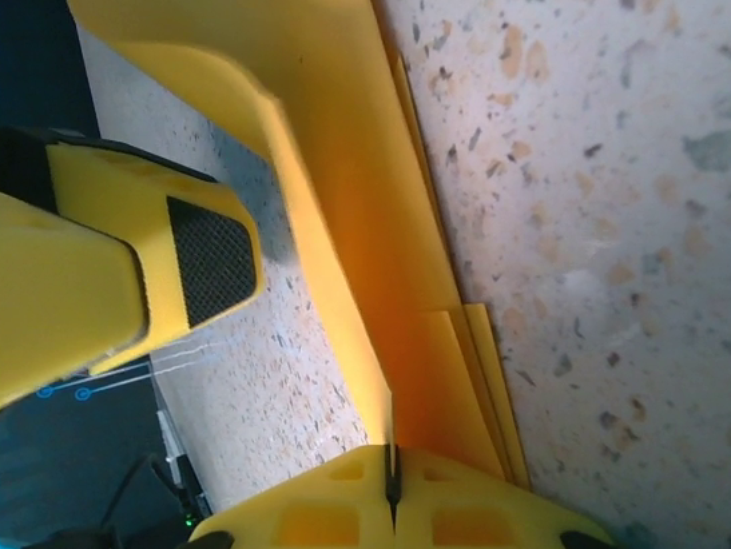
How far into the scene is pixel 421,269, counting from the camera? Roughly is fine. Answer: about 80 mm
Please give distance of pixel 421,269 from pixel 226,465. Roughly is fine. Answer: about 282 mm
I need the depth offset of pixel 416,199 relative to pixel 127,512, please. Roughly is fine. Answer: about -406 mm
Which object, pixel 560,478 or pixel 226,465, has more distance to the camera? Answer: pixel 226,465
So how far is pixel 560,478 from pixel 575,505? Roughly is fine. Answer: about 4 mm
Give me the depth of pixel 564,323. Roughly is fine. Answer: about 62 mm
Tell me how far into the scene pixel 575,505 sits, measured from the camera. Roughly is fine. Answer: about 67 mm
